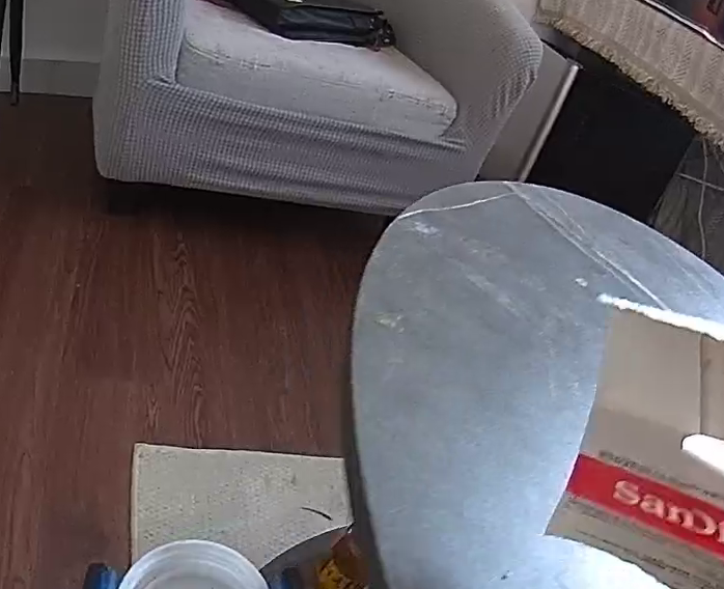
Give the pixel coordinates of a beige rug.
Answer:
(230, 482)

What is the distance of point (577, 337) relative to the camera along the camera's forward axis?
0.272 meters

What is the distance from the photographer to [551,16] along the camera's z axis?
160.7 centimetres

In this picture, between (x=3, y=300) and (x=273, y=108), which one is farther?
(x=273, y=108)

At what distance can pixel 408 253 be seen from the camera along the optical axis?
0.267 meters

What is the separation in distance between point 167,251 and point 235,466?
0.457 meters

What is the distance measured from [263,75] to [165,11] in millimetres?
182

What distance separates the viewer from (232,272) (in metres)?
1.090

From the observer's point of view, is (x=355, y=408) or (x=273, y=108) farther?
(x=273, y=108)

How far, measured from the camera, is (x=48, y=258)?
0.960m

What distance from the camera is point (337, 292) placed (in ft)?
3.778

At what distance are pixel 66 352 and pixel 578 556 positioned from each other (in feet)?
2.637

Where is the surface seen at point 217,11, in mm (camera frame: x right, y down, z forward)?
(-235, -540, 1099)

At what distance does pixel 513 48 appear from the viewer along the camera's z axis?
103.0 cm

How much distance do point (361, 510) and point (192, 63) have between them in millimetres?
888

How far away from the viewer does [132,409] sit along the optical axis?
78.8 cm

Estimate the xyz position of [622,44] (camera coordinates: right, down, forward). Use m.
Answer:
(0.652, -0.613, 1.364)
